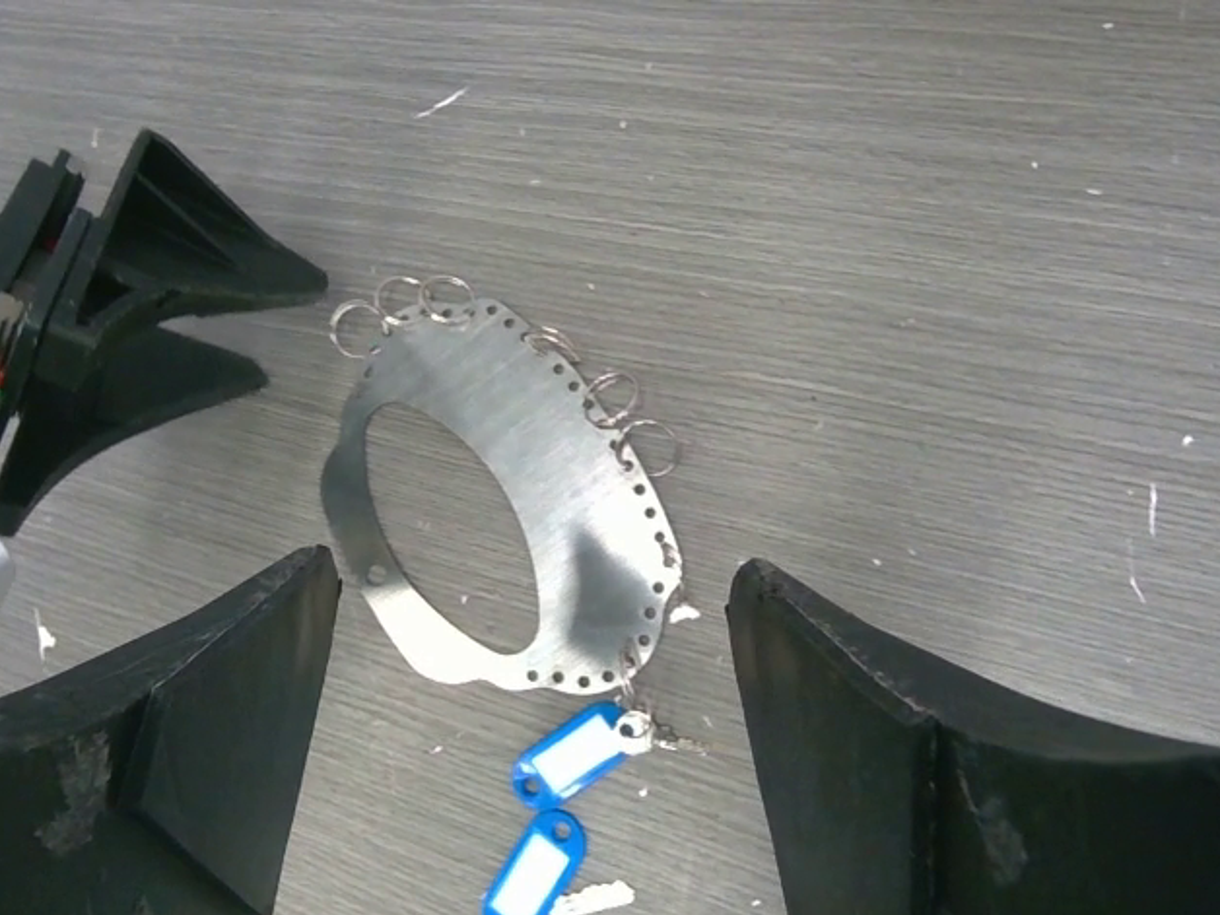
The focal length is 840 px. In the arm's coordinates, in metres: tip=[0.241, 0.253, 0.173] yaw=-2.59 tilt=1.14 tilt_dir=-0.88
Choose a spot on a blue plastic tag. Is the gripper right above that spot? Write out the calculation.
Blue plastic tag: pixel (576, 756)
Spot straight below the gripper: (662, 632)
Gap right in the image ≈ -0.032 m
Gap up in the image ≈ -0.043 m
Image right, in the arm's axes = (cos(yaw), sin(yaw)) = (cos(-2.59), sin(-2.59)) = (-0.852, -0.524)
Image up, in the arm's axes = (-sin(yaw), cos(yaw)) = (0.524, -0.852)
Move = gap right × image right + gap up × image up = -0.032 × (-0.852, -0.524) + (-0.043) × (0.524, -0.852) = (0.005, 0.053) m
New position = tip + move = (0.241, 0.253) + (0.005, 0.053) = (0.246, 0.306) m
Length of the move = √(0.005² + 0.053²) = 0.053 m
Lined up (within 0.02 m)? 0.053 ≥ 0.02, so no
